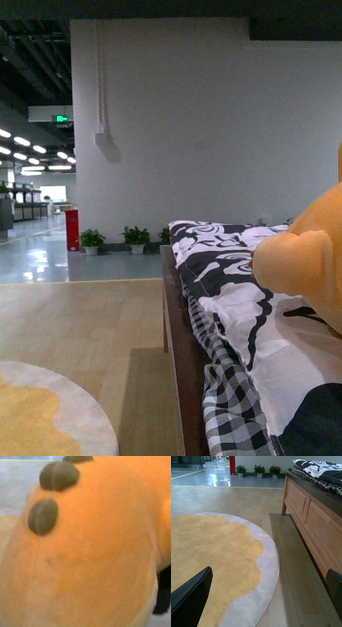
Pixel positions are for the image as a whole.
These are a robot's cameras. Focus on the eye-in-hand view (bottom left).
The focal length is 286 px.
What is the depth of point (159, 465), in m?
0.213
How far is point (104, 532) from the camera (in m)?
0.147
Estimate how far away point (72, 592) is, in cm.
13.8
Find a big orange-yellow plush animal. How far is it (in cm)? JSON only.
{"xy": [93, 526], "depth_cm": 14.6}
